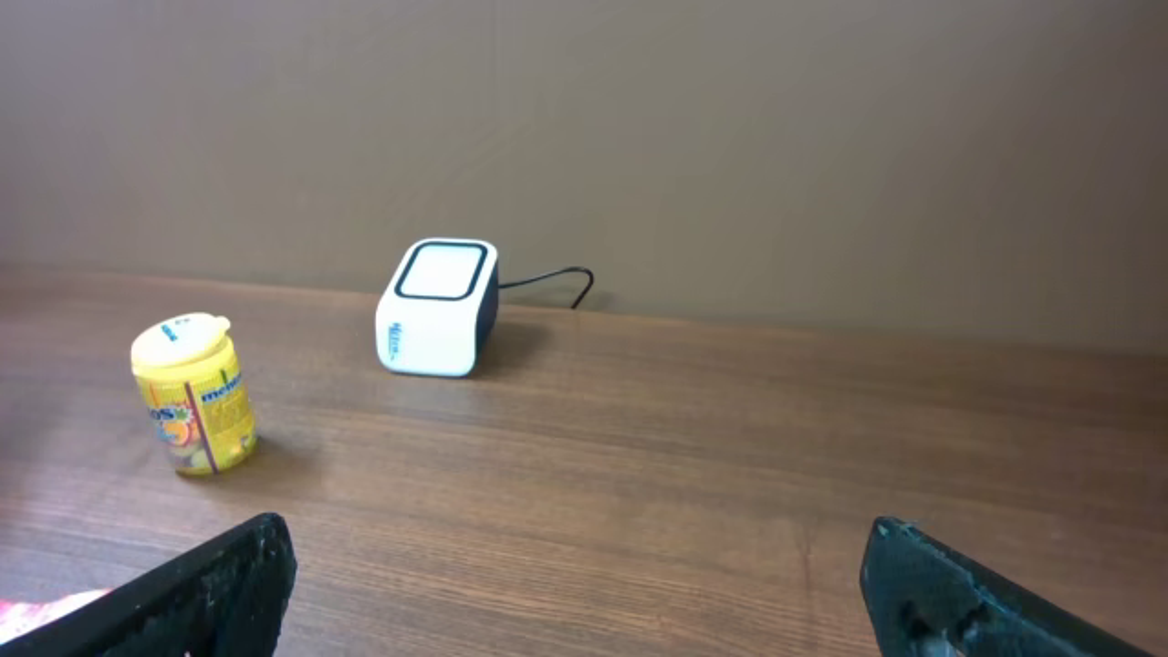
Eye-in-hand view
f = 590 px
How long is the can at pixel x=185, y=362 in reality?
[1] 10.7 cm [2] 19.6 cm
1
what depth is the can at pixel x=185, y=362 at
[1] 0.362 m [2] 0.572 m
1
